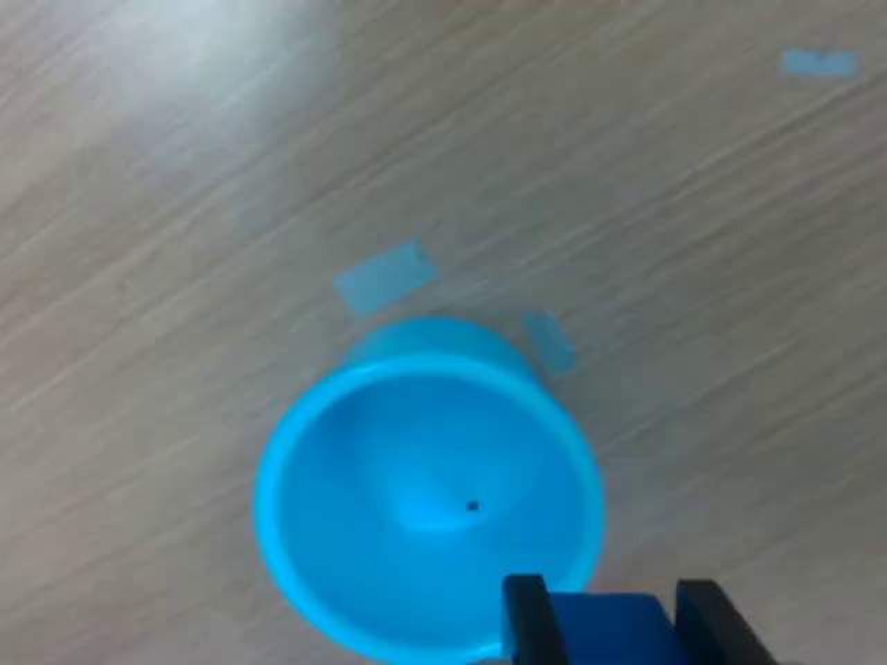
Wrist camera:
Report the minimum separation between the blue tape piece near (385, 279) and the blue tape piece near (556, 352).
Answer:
34 mm
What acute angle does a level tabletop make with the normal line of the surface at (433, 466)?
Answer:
88 degrees
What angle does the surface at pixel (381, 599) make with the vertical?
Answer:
3 degrees
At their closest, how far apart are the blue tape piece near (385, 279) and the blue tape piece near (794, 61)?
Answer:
129 mm
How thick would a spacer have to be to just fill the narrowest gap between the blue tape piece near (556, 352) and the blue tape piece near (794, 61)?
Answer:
108 mm
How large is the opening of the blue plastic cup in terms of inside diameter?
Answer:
90 mm
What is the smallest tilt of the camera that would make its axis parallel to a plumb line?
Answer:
16 degrees
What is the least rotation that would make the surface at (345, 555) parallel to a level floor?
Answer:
83 degrees
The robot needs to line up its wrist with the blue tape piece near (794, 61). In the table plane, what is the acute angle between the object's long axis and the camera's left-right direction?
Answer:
0 degrees
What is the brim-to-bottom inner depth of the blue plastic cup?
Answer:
71 mm
